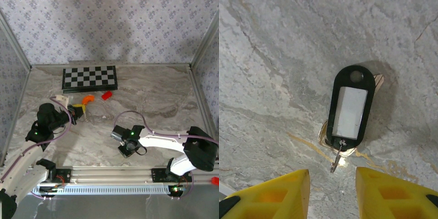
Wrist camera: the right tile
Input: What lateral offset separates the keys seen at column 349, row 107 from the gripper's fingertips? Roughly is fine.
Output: Right by 10 millimetres.
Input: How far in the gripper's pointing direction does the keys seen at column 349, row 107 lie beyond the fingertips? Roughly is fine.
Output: 22 millimetres.
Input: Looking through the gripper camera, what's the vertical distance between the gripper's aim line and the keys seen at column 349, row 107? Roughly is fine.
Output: Up by 30 millimetres.
